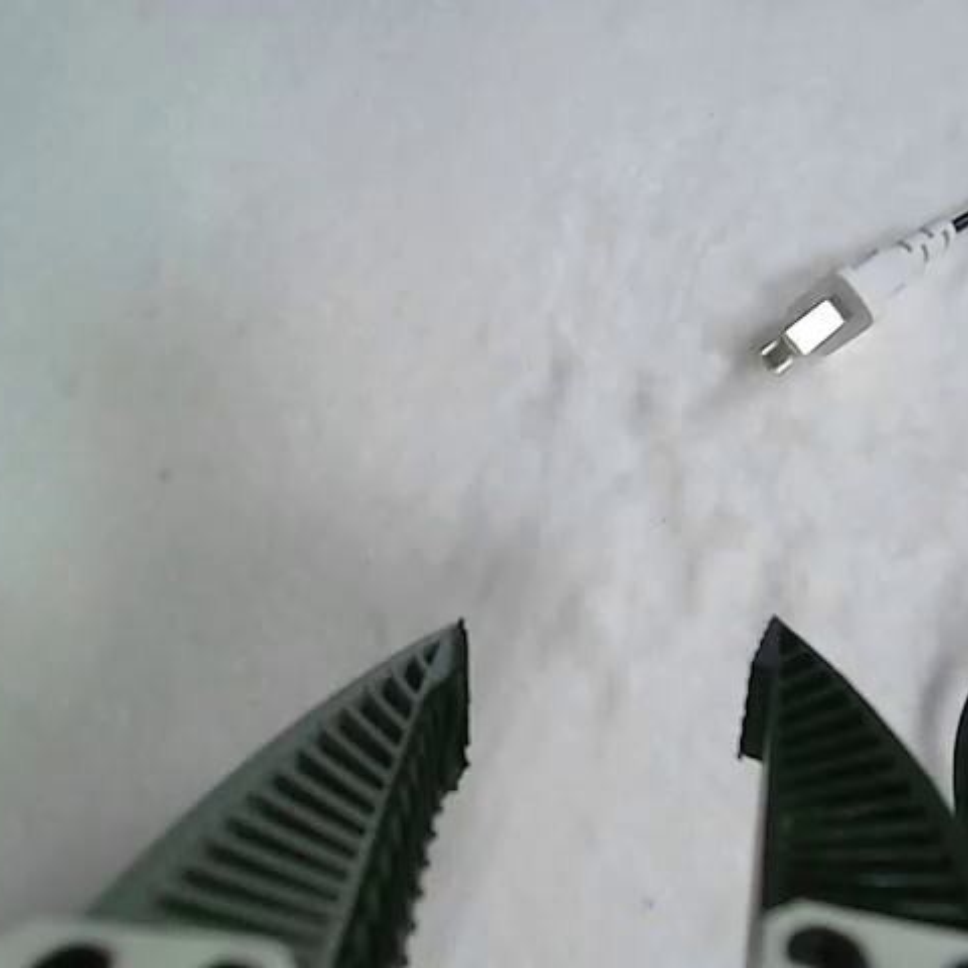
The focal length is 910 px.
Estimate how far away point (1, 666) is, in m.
0.180
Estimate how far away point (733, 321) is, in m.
0.186
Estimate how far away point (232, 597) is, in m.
0.179
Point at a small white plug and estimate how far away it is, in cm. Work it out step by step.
Pixel: (839, 307)
Edge pixels: (766, 367), (947, 222)
Size in pixels = sqrt((947 - 766)^2 + (367 - 222)^2) = 232 px
Actual size ≈ 4.6 cm
Depth = focal length * actual size / size in pixels = 910 * 4.6 / 232 = 18.0 cm
